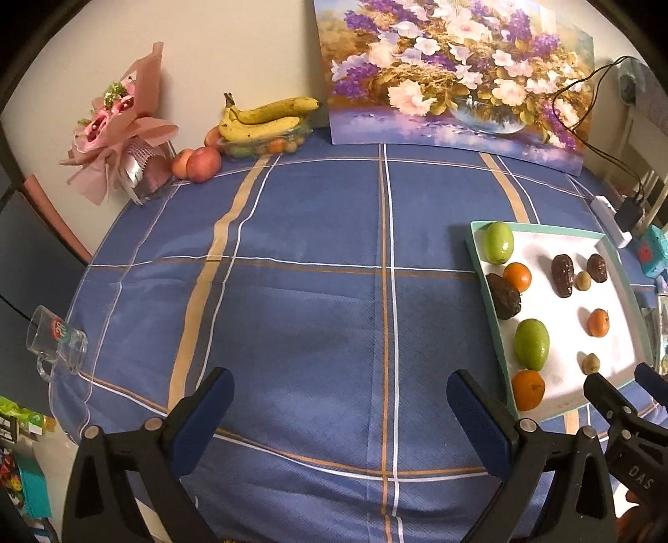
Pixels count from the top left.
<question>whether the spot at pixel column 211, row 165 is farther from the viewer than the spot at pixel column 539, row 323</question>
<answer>yes</answer>
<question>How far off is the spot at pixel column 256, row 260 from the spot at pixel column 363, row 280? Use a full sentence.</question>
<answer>In the real scene, the spot at pixel column 363, row 280 and the spot at pixel column 256, row 260 are separated by 13.4 centimetres, point to point.</answer>
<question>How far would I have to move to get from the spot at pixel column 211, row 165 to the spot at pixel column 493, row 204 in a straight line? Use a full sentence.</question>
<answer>The direct distance between the spot at pixel column 211, row 165 and the spot at pixel column 493, row 204 works out to 49.7 centimetres.</answer>
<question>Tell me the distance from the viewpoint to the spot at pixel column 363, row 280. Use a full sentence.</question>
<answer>The camera is separated from the spot at pixel column 363, row 280 by 27.4 centimetres.</answer>
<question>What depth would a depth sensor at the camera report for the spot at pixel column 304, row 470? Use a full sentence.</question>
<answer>Along the camera's viewing axis, the spot at pixel column 304, row 470 is 18.1 centimetres out.</answer>
